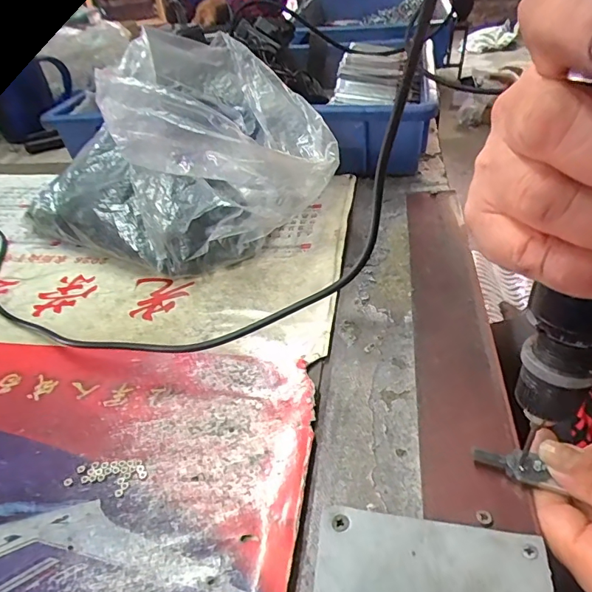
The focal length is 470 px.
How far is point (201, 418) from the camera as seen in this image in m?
0.276

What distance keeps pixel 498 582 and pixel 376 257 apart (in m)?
0.243

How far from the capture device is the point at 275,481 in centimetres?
24.0

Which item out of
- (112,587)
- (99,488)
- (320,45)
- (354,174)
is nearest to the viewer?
(112,587)

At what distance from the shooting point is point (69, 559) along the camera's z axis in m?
0.219

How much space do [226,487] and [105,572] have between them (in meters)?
0.064

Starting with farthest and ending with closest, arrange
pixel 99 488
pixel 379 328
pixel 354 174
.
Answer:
pixel 354 174
pixel 379 328
pixel 99 488

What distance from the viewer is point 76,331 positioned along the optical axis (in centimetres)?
34.9

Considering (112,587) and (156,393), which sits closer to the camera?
(112,587)

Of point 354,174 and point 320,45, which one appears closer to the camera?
point 354,174

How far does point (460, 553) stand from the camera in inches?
7.87

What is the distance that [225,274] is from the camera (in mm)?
383

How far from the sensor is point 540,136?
132 mm

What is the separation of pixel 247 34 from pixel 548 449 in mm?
625

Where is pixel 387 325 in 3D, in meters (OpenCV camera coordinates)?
(0.063, 0.021, 0.323)

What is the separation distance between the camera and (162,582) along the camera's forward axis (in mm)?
208

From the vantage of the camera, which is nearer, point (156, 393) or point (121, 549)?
point (121, 549)

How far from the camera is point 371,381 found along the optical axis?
0.287 metres

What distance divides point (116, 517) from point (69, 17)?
1076 mm

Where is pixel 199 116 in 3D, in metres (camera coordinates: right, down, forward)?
(-0.073, -0.136, 0.353)

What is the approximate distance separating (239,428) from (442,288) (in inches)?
6.97

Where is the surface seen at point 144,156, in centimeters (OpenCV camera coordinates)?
(-12.4, -11.4, 38.2)

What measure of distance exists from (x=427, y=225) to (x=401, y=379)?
6.86 inches
